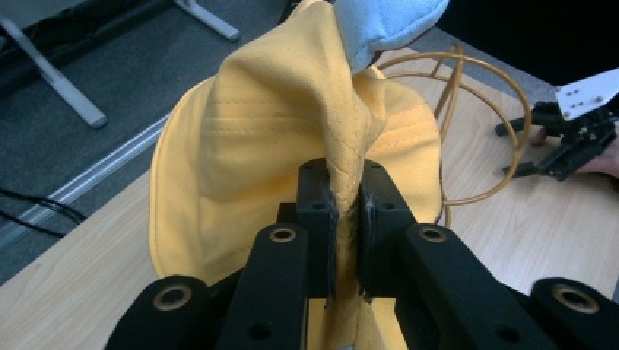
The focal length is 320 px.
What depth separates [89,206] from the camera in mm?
1116

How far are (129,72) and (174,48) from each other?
241mm

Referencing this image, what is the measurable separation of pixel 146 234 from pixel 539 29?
61.27 inches

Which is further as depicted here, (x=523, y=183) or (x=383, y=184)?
(x=523, y=183)

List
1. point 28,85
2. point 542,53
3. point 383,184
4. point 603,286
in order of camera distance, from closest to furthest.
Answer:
point 383,184 → point 603,286 → point 542,53 → point 28,85

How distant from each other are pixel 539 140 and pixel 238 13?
5.252 feet

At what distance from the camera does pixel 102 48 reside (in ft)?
5.064

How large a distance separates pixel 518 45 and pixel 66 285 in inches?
66.51

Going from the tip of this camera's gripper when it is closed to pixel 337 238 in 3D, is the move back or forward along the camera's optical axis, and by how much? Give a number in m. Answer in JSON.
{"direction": "back", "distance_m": 0.023}

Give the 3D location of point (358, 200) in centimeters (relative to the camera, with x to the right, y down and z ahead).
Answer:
(1.5, 0.8, 9.3)

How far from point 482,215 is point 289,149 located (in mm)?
407

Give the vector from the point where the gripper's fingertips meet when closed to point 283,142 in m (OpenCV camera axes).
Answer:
(-0.021, -0.020, 0.020)

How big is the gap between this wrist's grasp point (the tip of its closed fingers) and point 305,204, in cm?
3.3

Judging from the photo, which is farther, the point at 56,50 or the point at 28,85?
the point at 56,50

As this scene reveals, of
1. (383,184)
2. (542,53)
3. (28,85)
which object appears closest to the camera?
(383,184)

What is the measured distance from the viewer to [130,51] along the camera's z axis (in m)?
1.536

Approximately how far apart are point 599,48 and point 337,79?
5.178 ft

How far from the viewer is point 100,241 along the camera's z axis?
1.391ft

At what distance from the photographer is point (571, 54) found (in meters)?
1.234

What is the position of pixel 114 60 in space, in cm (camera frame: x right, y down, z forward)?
(-92.7, -54.7, 150.3)

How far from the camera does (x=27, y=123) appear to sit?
51.25 inches

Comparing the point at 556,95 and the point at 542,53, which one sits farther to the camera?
the point at 542,53

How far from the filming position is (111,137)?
1266 millimetres

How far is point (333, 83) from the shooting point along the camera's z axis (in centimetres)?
9.1

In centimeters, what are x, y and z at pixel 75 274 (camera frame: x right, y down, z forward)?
(-29.7, 12.9, 40.0)

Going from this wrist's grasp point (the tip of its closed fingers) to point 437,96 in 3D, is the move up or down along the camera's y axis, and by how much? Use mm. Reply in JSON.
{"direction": "up", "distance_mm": 145}

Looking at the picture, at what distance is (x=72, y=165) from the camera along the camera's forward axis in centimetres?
119.9
